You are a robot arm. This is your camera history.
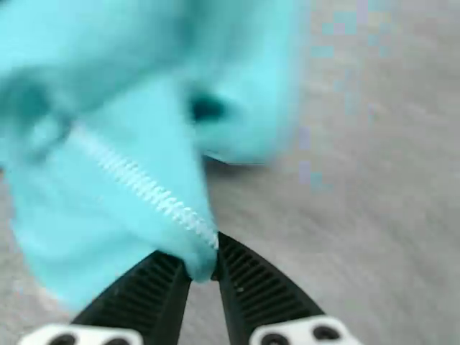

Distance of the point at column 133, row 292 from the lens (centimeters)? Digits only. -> 8.8
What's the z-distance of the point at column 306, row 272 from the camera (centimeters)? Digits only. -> 18.0
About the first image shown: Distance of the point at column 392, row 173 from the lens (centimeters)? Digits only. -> 16.2
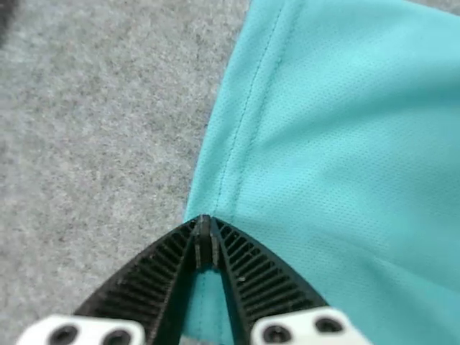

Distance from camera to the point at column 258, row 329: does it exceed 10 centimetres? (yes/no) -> no
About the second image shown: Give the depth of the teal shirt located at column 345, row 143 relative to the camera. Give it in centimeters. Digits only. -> 12.8
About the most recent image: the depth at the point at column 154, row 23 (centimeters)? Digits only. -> 14.4
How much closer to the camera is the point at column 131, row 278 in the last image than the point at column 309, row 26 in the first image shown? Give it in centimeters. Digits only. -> 4.7
